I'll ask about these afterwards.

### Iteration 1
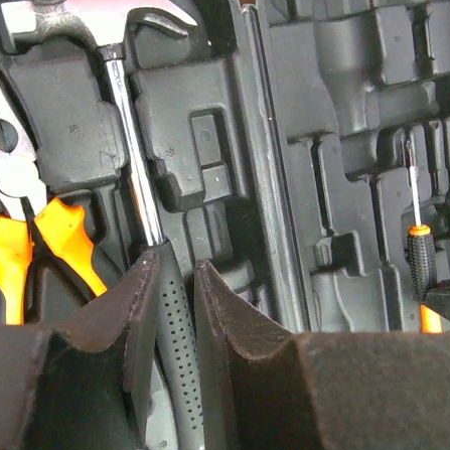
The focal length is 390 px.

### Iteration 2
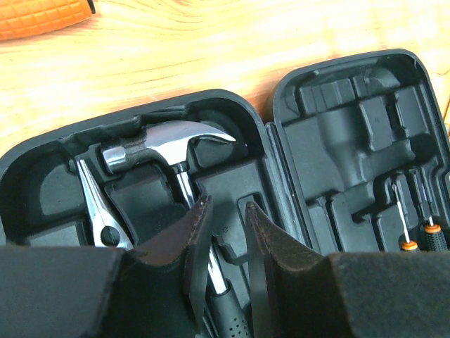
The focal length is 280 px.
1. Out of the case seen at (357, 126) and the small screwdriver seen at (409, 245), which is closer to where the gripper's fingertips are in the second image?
case
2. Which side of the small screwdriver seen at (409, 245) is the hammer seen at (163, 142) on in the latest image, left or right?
left
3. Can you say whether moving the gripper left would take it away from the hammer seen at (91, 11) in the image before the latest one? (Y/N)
N
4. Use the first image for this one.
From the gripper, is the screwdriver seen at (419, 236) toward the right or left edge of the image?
right
